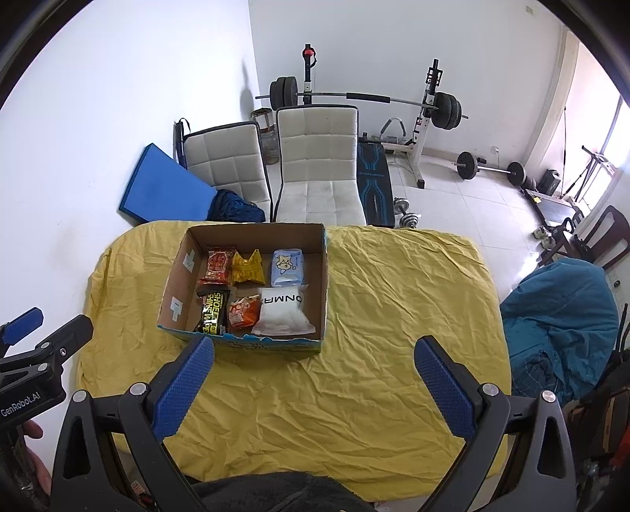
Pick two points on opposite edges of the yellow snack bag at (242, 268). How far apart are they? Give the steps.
True size ≈ 7.4 cm
Opposite edges: (231, 270), (262, 267)
Size in pixels = sqrt((262 - 231)^2 + (270 - 267)^2) = 31 px
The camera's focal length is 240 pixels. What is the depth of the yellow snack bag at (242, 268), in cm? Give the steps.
Depth = focal length * true size / size in pixels = 240 * 7.4 / 31 = 57.3 cm
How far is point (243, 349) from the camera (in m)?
0.474
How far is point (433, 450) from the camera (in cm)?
34.2
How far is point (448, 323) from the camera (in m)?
0.486
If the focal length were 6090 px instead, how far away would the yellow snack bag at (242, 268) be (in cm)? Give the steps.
Depth = focal length * true size / size in pixels = 6090 * 7.4 / 31 = 1453.7 cm
